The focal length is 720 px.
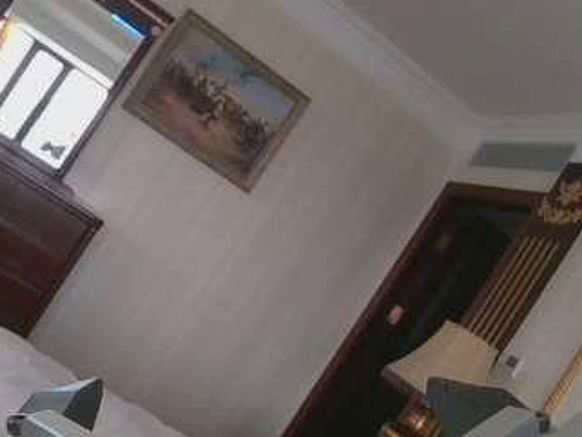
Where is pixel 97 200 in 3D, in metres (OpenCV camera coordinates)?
(-0.967, -0.090, 3.484)

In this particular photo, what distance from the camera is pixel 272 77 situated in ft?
12.169

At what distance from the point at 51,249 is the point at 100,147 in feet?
2.200

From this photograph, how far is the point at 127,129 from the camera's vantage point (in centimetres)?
349.8

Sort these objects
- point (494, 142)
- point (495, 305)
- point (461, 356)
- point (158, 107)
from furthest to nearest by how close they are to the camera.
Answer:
point (494, 142)
point (158, 107)
point (495, 305)
point (461, 356)

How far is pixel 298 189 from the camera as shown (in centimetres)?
383.7

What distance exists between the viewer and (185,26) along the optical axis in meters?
3.526

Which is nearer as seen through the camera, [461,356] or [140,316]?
[461,356]

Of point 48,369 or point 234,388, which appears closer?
point 48,369

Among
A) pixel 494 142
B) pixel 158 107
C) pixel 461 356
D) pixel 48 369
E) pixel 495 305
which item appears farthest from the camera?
pixel 494 142

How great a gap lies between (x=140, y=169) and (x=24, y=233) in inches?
29.93

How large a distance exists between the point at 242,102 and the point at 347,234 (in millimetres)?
927

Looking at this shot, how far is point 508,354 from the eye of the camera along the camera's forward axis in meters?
2.933

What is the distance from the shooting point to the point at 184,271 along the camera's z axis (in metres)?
3.678

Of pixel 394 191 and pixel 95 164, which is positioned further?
pixel 394 191

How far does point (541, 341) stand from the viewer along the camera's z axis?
111.87 inches

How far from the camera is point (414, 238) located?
13.032ft

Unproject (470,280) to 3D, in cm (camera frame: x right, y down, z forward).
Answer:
(89.4, 31.2, 369.5)

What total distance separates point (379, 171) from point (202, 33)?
1216 millimetres

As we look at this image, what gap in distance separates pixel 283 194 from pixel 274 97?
0.514 m

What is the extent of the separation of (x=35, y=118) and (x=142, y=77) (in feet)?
1.826

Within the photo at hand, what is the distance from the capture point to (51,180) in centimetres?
333.4

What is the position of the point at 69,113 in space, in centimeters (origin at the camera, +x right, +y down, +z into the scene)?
(-106.7, -50.6, 336.7)
